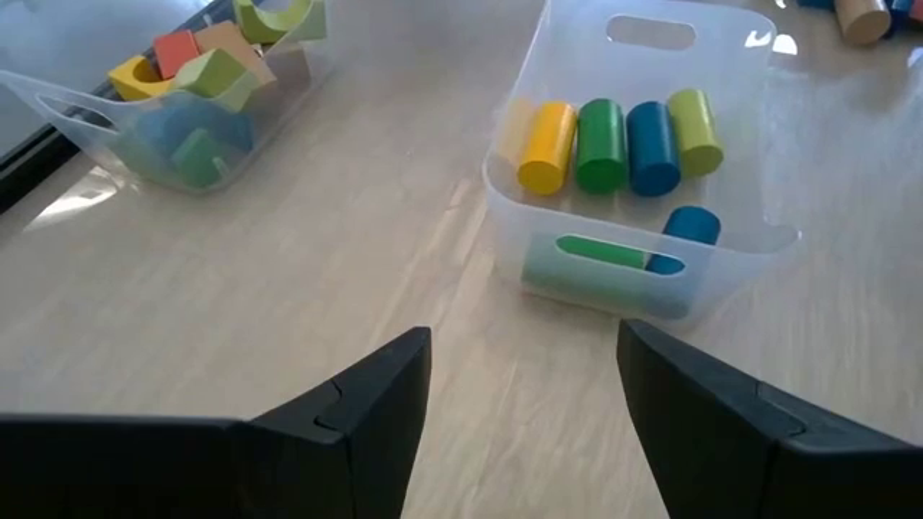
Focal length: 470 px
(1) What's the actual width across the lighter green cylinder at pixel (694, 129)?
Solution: About 22 millimetres, judging by the image.
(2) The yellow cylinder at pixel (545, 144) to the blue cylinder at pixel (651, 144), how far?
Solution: They're about 65 millimetres apart.
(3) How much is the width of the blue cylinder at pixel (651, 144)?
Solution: Roughly 26 millimetres.
